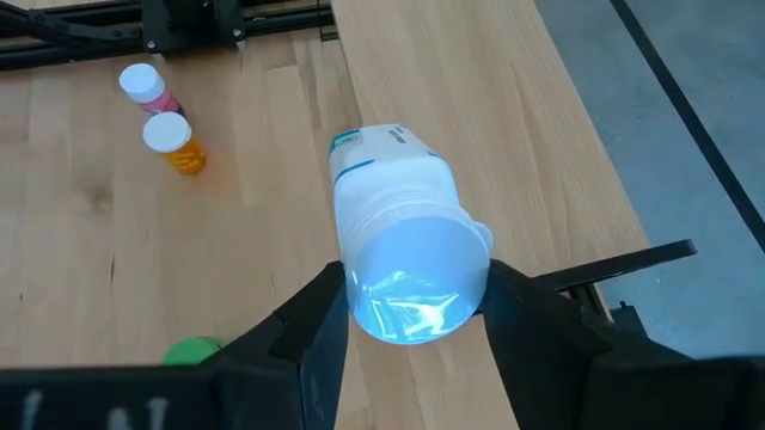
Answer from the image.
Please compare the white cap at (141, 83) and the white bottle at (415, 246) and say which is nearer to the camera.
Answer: the white bottle
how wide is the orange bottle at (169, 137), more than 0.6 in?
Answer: yep
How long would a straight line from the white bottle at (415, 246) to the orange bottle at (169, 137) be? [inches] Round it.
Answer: approximately 15 in
